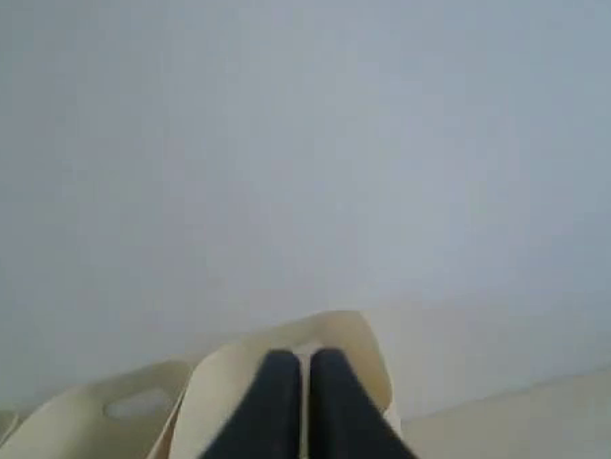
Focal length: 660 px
the spot at pixel (x=217, y=331) range from camera - 684 millimetres.
camera depth of the pale wall at (x=287, y=124) - 610 millimetres.
depth reading for the spot at pixel (x=73, y=265) - 661 millimetres.
the spot at pixel (x=518, y=400) z distance from camera - 692 millimetres.
camera range to the spot at pixel (x=139, y=107) - 607 millimetres.
camera-to-spot at pixel (x=182, y=199) distance - 636 millimetres.
